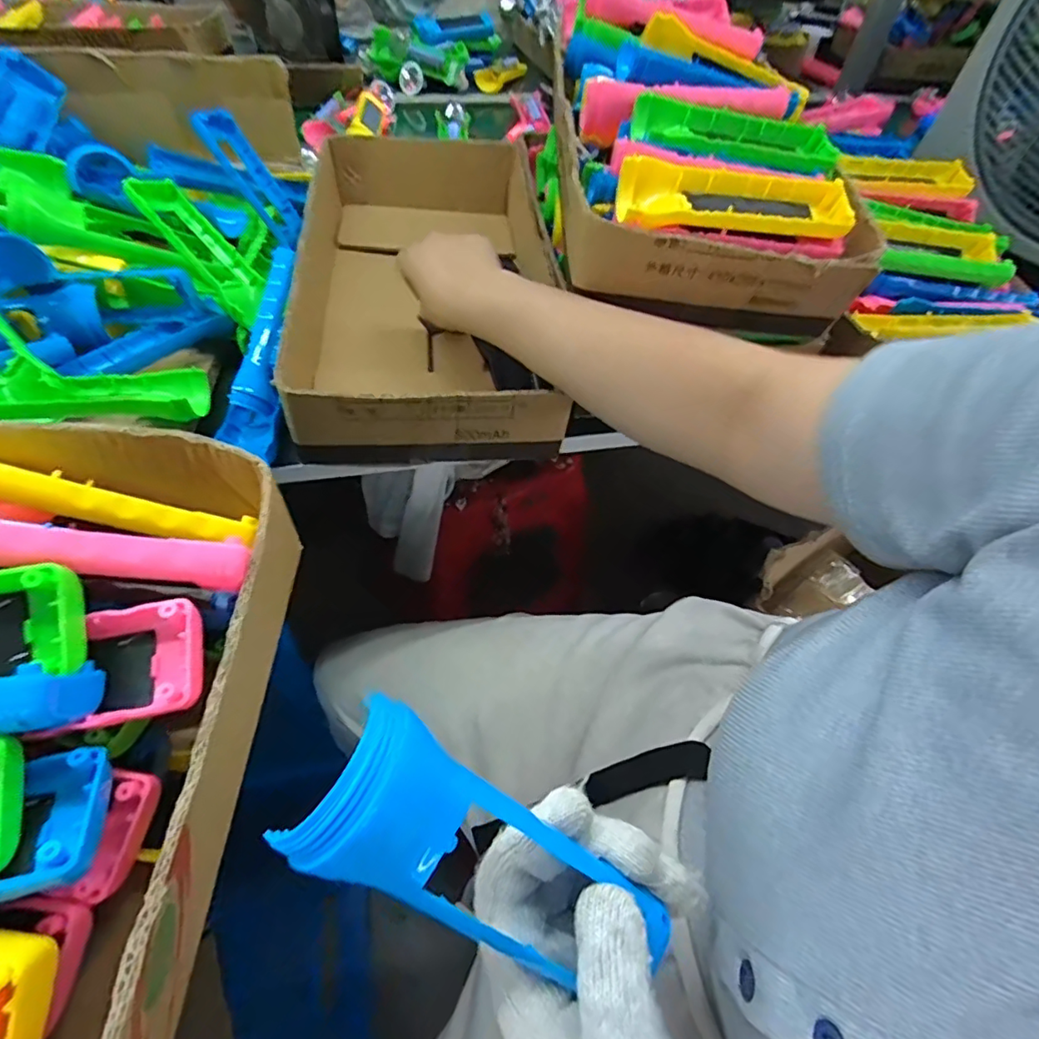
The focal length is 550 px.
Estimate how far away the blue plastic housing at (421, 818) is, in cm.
18.8
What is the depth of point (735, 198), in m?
0.354
